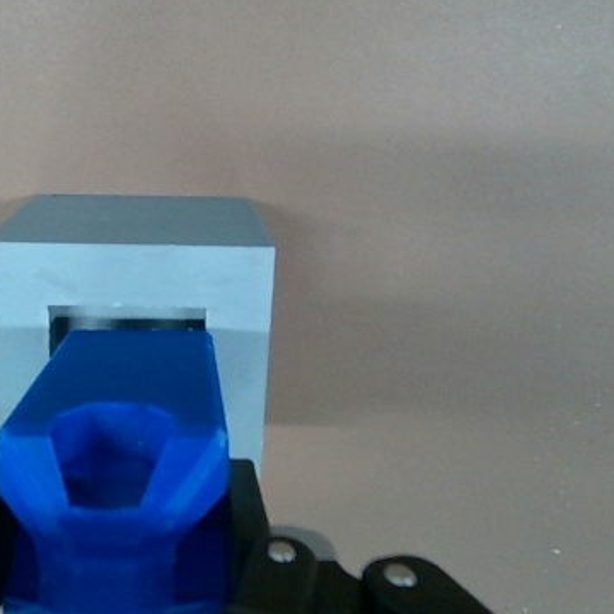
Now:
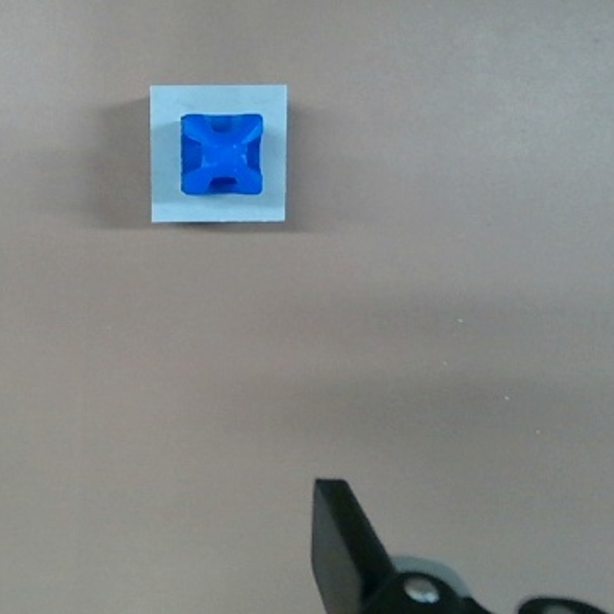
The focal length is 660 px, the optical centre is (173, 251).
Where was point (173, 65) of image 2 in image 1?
[65, 139]
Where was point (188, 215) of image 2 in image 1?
hidden
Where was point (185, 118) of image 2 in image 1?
[55, 311]
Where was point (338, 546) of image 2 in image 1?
on the gripper
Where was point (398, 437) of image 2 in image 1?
out of view
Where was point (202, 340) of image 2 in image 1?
hidden
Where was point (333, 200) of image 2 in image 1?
[355, 372]
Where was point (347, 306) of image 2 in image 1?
[370, 532]
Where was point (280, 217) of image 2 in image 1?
hidden
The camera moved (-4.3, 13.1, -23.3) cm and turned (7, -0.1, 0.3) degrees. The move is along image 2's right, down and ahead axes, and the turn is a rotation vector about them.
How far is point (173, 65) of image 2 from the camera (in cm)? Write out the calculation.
Match in image 1: (65, 139)
Lens distortion: small
Corrected for the turn = (65, 139) rotated by (-7, 0.1, -0.3) degrees = (67, 221)
Disparity in y = 221 − 65 = 156 px
Pixels from centre = 221 − 251 = -30 px
Depth = (focal length × move down − pixels from centre × move ahead) / disparity = (660 × 13.1 − (-30) × (-23.3)) / 156 = (8646 − 699) / 156 = 7947 / 156 = 50.9 cm
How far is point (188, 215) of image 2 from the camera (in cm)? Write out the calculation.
Match in image 1: hidden, so can't triangulate
Estimated depth ≈ 44.6 cm
